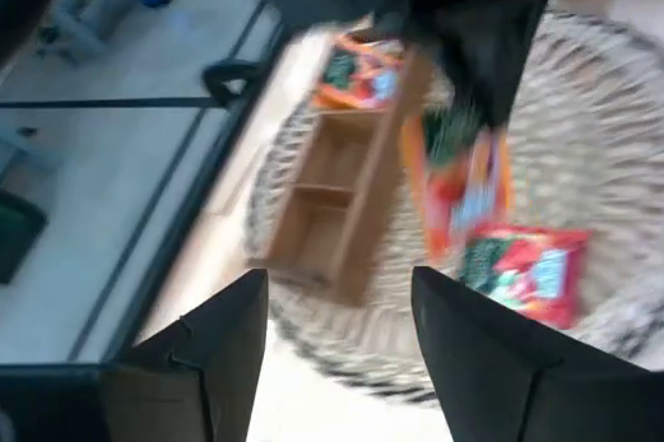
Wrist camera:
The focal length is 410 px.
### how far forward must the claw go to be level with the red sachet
15.6 centimetres

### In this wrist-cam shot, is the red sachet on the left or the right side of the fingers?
Right

